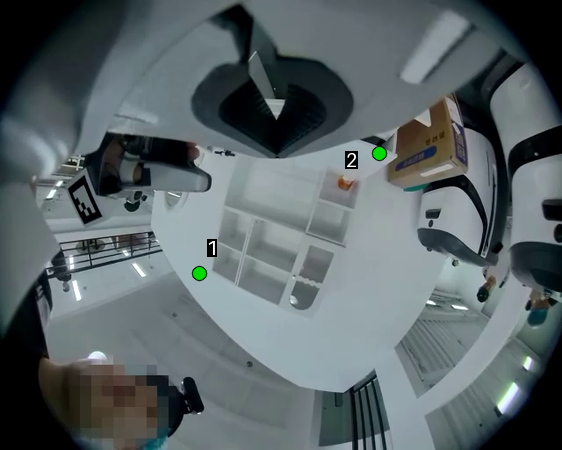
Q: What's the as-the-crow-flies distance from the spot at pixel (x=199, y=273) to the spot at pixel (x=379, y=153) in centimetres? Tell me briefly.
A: 196.9cm
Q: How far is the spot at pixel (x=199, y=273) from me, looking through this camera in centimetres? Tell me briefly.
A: The depth is 144.6cm.
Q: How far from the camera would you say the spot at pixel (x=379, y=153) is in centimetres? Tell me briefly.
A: The depth is 45.9cm.
